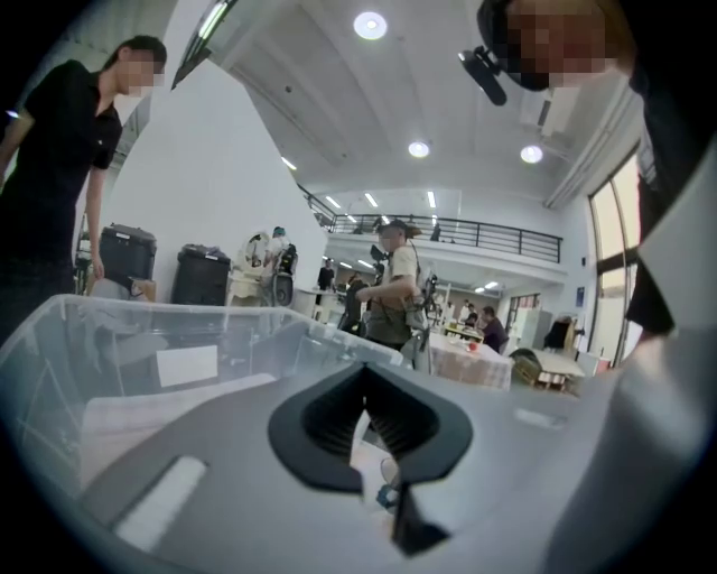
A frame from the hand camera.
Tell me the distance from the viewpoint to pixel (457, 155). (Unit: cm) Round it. ~409 centimeters
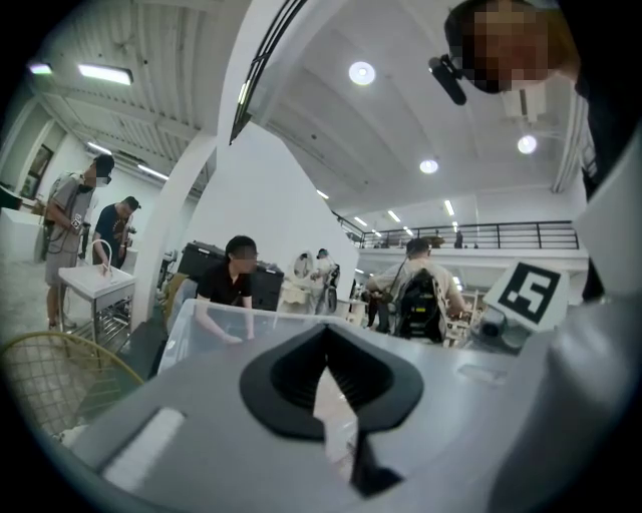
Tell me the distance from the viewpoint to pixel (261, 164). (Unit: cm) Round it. ~259 centimeters
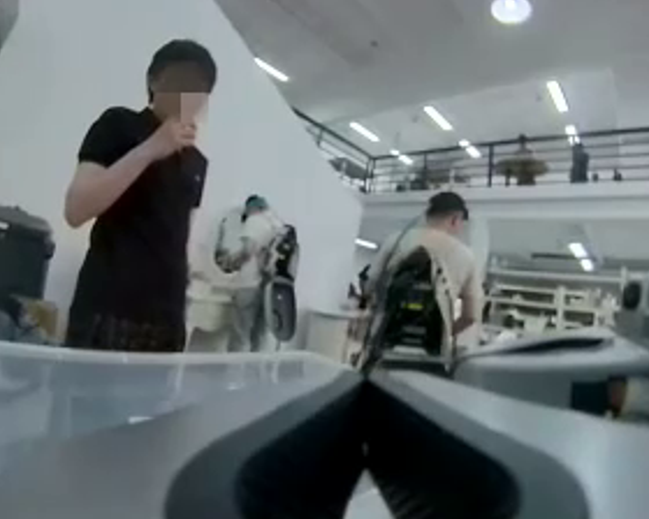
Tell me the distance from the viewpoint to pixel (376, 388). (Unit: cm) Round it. ~10 centimeters
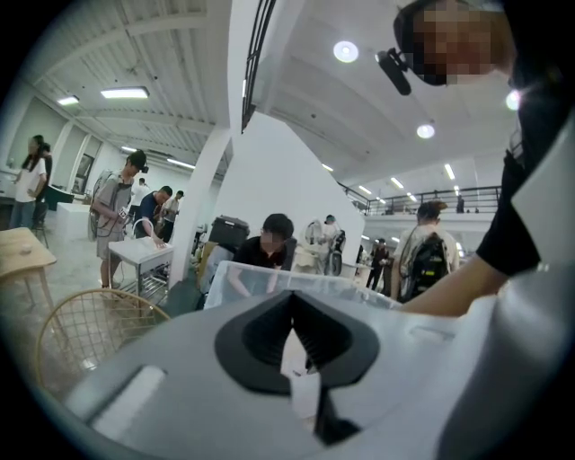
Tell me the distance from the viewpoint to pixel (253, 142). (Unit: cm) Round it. ~265 centimeters
